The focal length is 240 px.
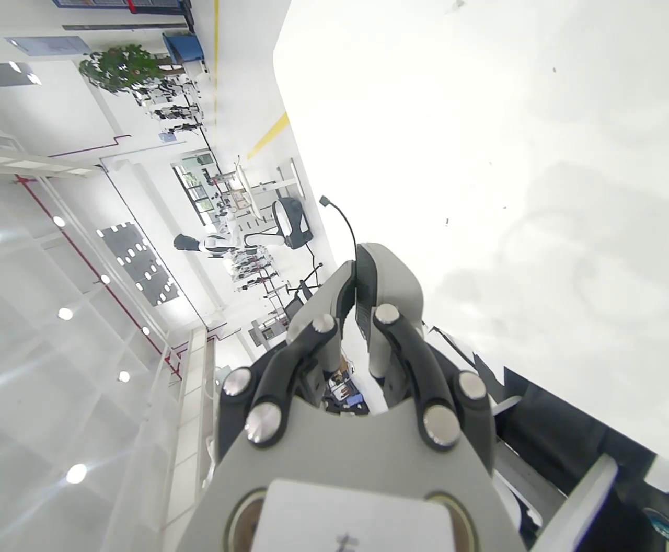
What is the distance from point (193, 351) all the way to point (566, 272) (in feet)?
26.924

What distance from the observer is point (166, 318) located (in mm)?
6232

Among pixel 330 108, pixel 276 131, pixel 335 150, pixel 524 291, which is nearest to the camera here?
pixel 524 291

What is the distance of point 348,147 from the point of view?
436 mm

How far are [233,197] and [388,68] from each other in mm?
2897

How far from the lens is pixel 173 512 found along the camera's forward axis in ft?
13.902

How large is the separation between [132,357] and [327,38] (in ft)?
24.223

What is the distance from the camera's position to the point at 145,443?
15.171ft

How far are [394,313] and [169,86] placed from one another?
267.89 inches

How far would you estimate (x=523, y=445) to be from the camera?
0.644 metres

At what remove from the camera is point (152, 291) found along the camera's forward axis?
19.704 feet

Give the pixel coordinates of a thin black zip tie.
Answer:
(342, 214)

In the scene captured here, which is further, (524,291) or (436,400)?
(524,291)

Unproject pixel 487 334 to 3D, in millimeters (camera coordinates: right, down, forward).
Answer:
(188, 108, 329)

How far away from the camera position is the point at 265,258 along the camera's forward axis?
4783 mm

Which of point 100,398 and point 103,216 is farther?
point 103,216

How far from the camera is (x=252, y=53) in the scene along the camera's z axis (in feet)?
7.724

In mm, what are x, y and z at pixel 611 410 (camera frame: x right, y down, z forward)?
(255, 151, 230)
